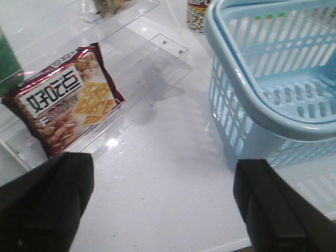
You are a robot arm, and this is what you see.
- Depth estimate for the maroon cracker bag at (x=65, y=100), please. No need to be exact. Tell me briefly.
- 14 inches, roughly.
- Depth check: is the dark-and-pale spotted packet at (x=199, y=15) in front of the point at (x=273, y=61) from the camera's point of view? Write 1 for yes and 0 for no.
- 0
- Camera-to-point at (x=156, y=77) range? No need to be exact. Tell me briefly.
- About 20 inches from the camera.
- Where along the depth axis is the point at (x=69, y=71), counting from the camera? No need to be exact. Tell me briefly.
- The depth is 14 inches.
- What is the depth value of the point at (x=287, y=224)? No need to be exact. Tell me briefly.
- Looks like 3 inches.
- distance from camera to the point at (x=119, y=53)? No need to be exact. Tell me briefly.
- Roughly 22 inches from the viewpoint.
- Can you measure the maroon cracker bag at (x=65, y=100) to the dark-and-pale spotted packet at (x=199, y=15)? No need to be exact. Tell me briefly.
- ~14 inches
